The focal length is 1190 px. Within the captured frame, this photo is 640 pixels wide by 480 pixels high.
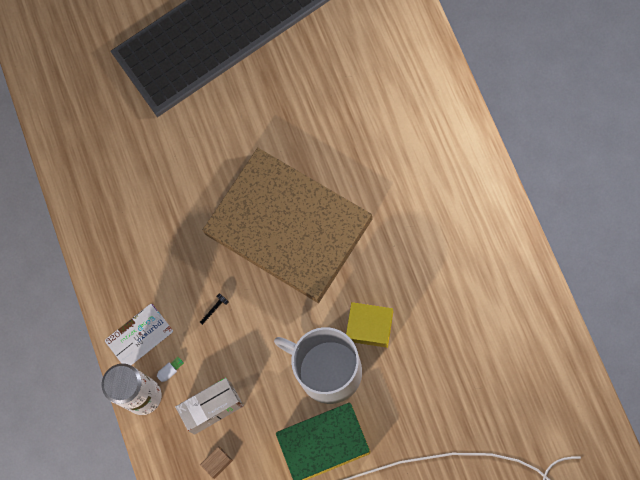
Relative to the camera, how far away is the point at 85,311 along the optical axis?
1.717 m

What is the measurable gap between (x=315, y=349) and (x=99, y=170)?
1.394 ft

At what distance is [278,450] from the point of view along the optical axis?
5.390 ft

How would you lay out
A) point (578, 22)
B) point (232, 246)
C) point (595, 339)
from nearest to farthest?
point (232, 246), point (595, 339), point (578, 22)

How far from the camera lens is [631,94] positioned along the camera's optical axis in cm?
242.7

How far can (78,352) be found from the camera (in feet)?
7.811

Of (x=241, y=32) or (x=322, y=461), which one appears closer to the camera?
(x=322, y=461)

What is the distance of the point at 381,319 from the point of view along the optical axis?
1648mm

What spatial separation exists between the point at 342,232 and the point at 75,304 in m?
0.904

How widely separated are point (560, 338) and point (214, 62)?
0.651 m

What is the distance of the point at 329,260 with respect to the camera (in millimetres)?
1677

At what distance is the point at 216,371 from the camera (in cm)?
167.8

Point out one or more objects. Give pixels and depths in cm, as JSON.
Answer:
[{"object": "card", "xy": [139, 335], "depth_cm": 170.0}, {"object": "mug", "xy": [325, 364], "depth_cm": 166.4}]

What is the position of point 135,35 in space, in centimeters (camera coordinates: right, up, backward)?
(-28.1, 31.2, -180.9)

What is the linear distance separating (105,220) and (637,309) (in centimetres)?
110.3

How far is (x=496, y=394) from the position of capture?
1.638 m

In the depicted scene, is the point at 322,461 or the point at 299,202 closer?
the point at 322,461

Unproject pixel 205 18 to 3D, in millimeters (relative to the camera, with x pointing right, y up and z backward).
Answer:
(-174, 337, -1807)
